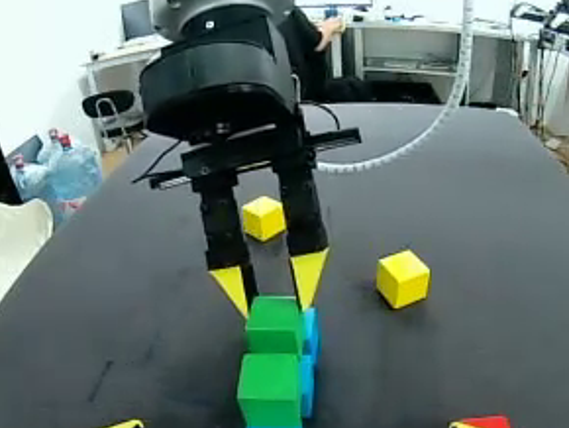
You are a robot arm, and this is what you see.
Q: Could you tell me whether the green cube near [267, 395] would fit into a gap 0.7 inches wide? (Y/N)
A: N
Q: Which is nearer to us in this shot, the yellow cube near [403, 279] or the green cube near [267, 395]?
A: The green cube, by the look of it.
